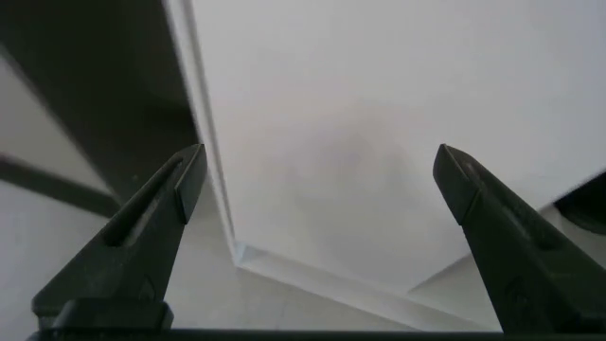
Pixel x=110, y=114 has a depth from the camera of 12.0 in.
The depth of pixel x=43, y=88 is 9.7 in.
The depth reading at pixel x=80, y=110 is 10.9 in.
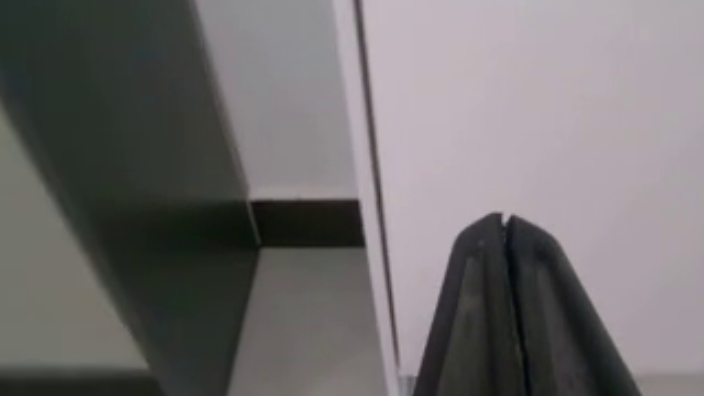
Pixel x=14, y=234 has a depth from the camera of 15.3 in.
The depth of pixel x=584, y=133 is 12.4 in.
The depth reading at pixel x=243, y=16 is 21.1 in.
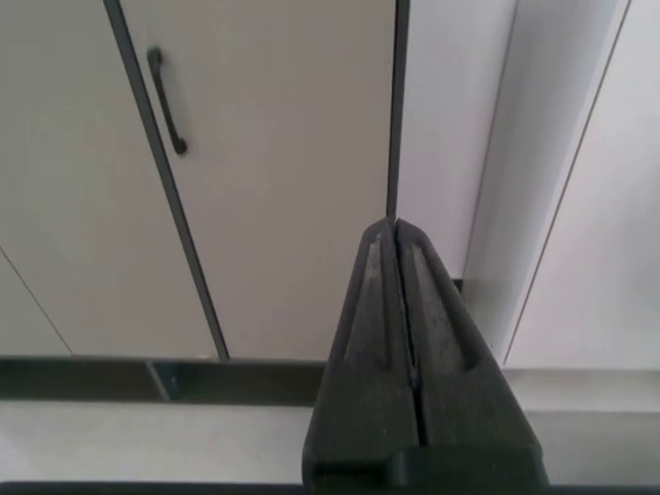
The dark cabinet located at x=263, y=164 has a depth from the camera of 15.6 in.
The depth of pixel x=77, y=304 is 20.7 in.
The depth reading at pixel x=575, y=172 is 15.0 in.
